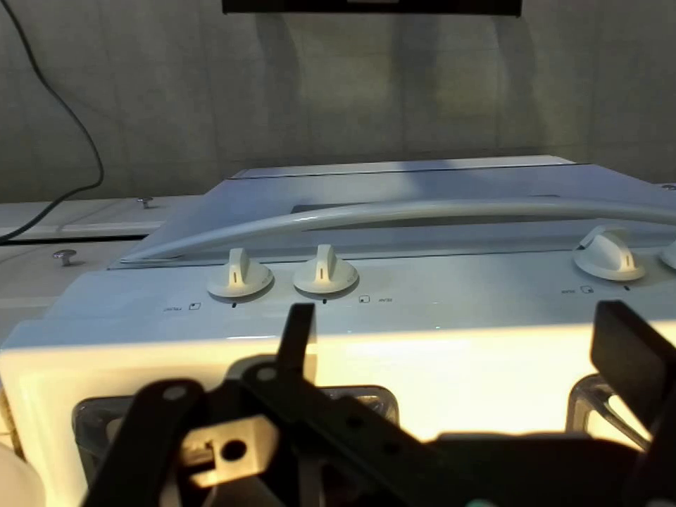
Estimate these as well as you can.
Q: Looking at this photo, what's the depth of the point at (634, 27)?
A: 103.9 cm.
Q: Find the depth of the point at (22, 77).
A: 110.9 cm.
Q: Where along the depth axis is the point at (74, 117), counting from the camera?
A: 113.1 cm.
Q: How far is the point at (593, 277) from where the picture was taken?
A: 44.2 cm.
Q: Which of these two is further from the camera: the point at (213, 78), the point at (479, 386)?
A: The point at (213, 78).
